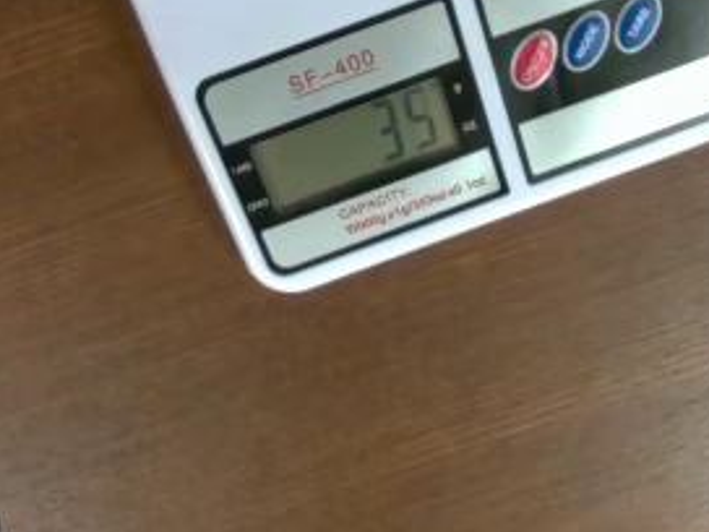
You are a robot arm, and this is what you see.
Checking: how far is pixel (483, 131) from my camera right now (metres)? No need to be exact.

0.22

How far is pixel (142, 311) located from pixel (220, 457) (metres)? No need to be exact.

0.05

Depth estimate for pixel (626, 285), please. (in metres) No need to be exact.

0.25

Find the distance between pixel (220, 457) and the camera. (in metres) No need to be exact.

0.26

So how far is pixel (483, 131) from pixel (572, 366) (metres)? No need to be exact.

0.08

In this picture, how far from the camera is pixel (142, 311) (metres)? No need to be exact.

0.25

